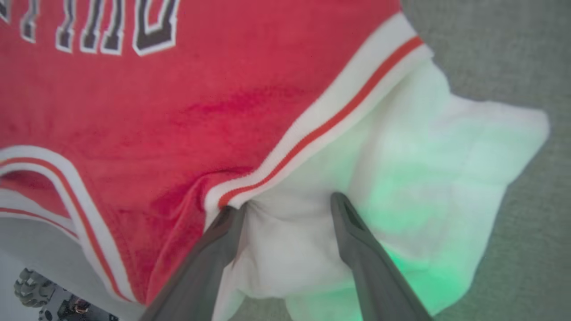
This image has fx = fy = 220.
Q: how far away is point (397, 93) from point (512, 26)
Give it in centimeters. A rough figure will do. Leave out the unit.
A: 5
Q: how far away is point (222, 213) from point (357, 30)
Give it in centimeters. A rough figure will do. Leave out the unit.
A: 9
Q: how far away is point (308, 105) from point (521, 46)
Give it in centimeters. A rough figure will do. Leave out the unit.
A: 8
